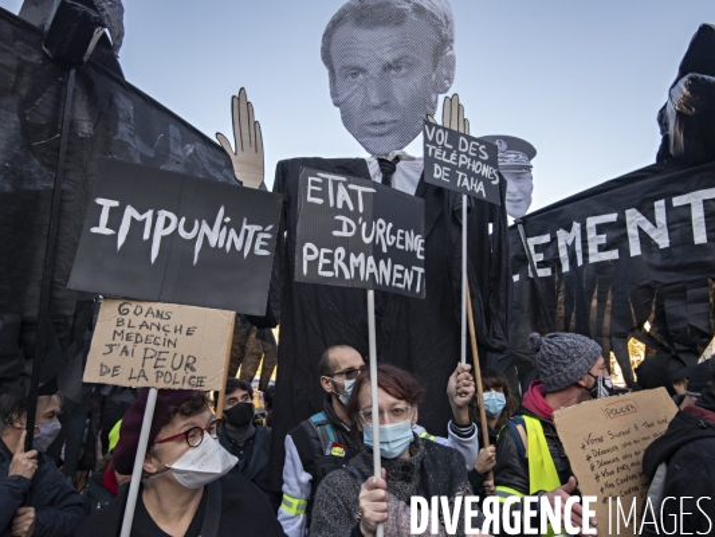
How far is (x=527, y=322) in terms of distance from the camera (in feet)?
19.6

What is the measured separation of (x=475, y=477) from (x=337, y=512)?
4.06 ft

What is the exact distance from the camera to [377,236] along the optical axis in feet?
8.55

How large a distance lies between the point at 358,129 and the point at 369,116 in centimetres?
14

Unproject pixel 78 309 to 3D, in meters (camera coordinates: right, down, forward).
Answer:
(-1.83, 0.27, 3.81)

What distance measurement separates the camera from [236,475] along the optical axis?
2.31 metres

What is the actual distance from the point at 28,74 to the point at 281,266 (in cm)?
196

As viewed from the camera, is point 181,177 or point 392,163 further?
point 392,163

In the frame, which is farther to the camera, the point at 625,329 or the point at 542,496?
the point at 625,329

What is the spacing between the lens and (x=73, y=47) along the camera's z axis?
3.63 metres

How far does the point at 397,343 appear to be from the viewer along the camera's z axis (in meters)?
4.09

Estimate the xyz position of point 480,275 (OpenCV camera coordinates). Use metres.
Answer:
(0.91, 0.05, 4.31)

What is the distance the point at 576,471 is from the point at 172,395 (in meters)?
1.61

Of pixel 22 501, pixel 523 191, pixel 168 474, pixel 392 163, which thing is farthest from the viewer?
pixel 523 191

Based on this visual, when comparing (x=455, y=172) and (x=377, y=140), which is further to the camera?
(x=377, y=140)

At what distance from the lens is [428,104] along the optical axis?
4782 mm

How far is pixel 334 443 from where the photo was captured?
9.00ft

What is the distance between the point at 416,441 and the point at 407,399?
160 mm

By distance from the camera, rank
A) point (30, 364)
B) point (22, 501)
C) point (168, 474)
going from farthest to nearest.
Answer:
1. point (30, 364)
2. point (22, 501)
3. point (168, 474)

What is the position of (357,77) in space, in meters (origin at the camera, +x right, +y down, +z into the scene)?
(0.00, -1.56, 4.76)

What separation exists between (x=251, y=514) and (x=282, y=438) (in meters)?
1.68

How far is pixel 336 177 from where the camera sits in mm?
2514

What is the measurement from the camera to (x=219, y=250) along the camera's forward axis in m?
2.33
